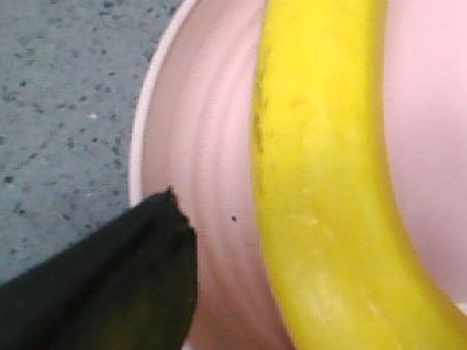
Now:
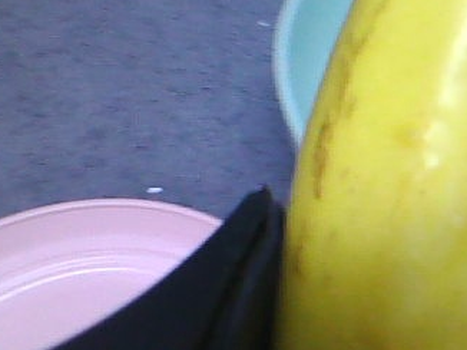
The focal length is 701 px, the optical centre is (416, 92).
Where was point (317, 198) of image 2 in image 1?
moved
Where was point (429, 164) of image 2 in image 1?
moved
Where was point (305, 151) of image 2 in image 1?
moved
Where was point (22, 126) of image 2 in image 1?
out of view
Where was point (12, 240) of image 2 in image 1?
out of view
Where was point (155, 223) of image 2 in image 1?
out of view
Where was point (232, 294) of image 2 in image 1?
on the gripper
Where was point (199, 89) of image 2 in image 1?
out of view
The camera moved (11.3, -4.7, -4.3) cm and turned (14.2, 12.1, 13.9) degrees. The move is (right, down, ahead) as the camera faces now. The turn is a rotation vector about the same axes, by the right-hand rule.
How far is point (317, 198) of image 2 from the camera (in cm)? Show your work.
In image 1: it moved, so can't triangulate
Depth by eye ~ 10.2 cm
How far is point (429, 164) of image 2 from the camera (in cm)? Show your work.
In image 1: it moved, so can't triangulate
Depth by eye ~ 9.6 cm
